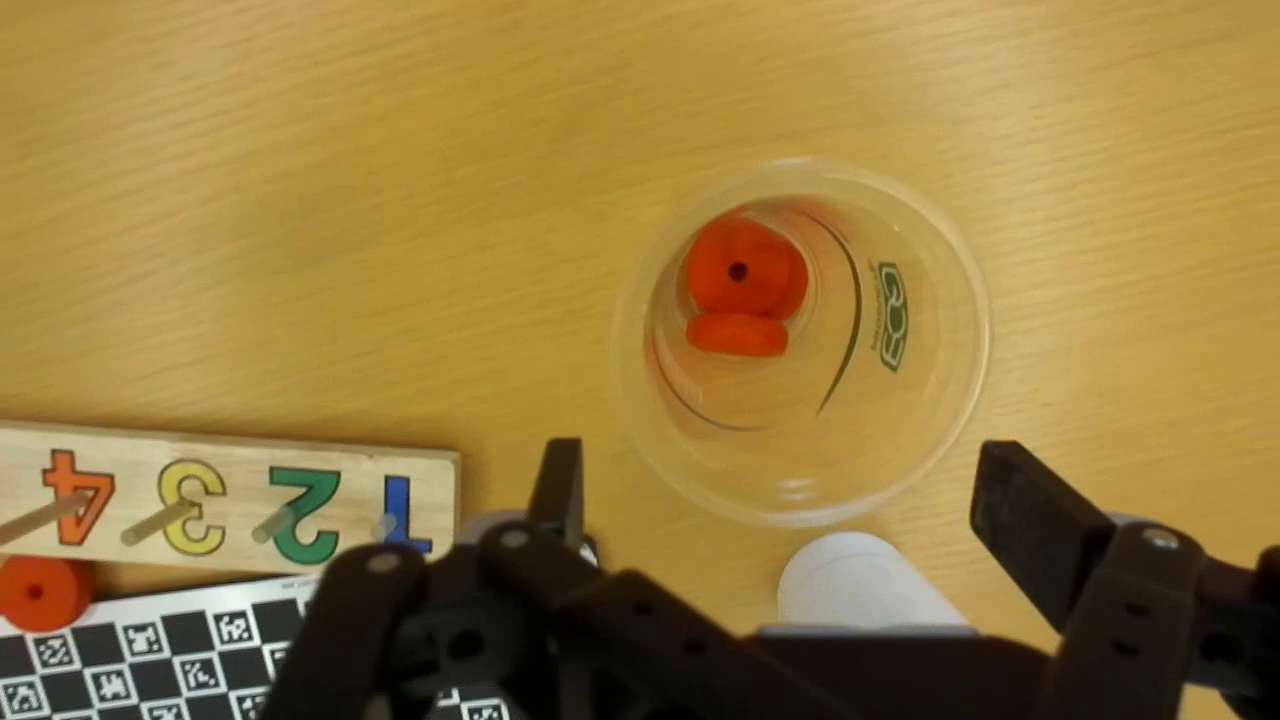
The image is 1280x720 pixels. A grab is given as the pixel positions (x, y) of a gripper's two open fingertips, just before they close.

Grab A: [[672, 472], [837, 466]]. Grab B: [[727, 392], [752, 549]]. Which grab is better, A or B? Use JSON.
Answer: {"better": "B", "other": "finger_hits_object"}

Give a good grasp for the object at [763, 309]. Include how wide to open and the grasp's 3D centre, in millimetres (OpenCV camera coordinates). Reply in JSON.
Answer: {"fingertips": [[814, 338], [1021, 361]], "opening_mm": 61, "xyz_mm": [80, -4, 214]}

